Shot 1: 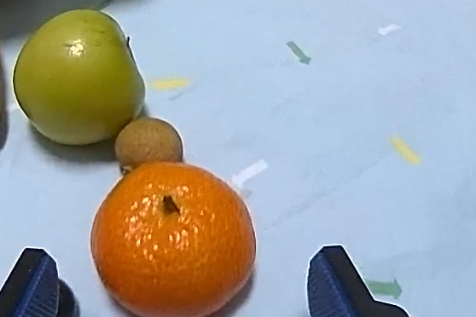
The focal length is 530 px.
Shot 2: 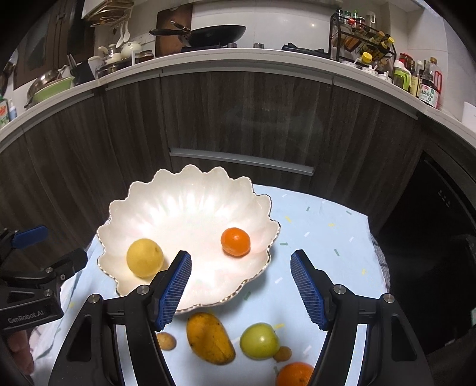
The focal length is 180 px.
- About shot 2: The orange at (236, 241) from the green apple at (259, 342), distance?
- 146 mm.
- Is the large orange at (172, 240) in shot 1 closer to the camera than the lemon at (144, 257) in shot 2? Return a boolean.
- True
